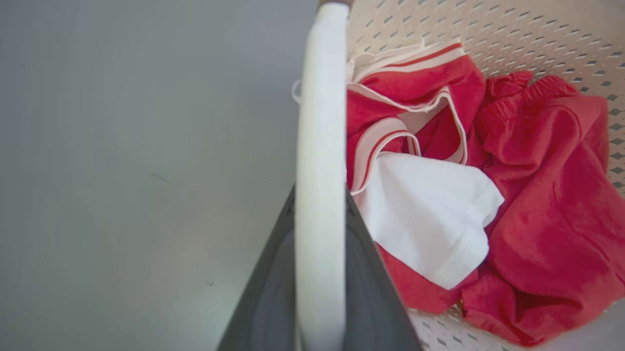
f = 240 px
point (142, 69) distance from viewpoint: 0.198 m.
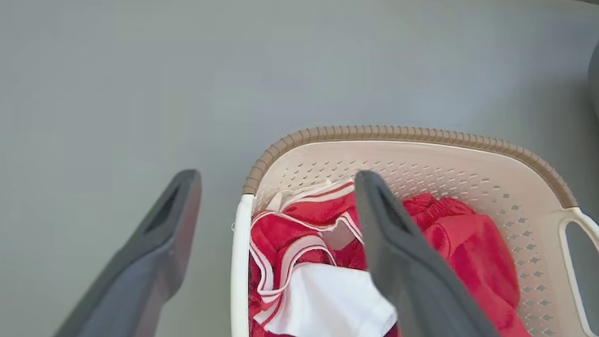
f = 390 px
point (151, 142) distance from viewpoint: 0.403 m.
